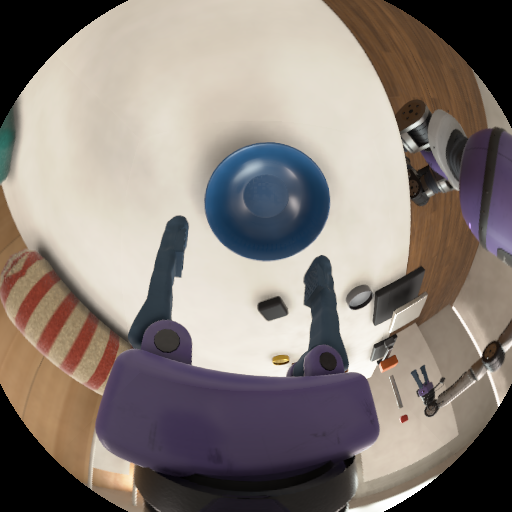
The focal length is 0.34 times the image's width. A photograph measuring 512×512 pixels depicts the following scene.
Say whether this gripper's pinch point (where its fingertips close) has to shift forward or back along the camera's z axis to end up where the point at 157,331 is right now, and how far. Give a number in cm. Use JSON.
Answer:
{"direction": "back", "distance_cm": 8.6}

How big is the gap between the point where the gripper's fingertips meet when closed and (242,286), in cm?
15.3

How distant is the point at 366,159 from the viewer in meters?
0.16

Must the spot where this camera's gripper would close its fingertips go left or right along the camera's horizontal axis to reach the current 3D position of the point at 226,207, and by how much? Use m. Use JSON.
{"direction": "left", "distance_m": 0.029}

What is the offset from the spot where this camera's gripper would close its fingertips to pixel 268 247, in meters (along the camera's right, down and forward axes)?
(0.018, -0.005, 0.061)

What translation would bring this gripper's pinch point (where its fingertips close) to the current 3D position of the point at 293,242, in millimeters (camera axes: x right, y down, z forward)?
(46, -10, 54)

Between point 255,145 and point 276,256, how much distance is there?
11.5 centimetres

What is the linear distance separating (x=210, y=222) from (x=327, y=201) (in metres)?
0.11

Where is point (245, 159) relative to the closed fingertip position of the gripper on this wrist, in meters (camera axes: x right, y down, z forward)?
(-0.007, -0.091, 0.016)

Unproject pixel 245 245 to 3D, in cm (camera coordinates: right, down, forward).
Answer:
(-1.2, -1.2, 19.2)

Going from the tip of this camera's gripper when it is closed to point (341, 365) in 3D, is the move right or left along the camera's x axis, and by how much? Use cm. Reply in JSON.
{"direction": "right", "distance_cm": 4.1}

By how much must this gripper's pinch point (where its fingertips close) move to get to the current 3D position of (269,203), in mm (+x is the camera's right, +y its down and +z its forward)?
(19, -56, 59)

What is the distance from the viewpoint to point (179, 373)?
0.108ft

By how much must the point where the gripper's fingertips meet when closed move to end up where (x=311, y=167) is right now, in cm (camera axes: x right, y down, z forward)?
(5.4, -7.5, 0.1)

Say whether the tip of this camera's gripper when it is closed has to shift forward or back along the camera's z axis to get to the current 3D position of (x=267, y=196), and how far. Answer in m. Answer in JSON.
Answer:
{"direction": "forward", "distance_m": 0.054}

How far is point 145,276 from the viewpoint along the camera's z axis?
269 millimetres

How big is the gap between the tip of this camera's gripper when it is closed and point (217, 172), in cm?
7.4

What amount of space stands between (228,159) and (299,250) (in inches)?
4.51

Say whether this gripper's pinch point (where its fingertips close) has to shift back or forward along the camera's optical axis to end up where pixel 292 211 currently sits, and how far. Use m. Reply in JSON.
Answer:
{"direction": "forward", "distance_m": 0.059}

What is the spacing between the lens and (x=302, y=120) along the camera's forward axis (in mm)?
144
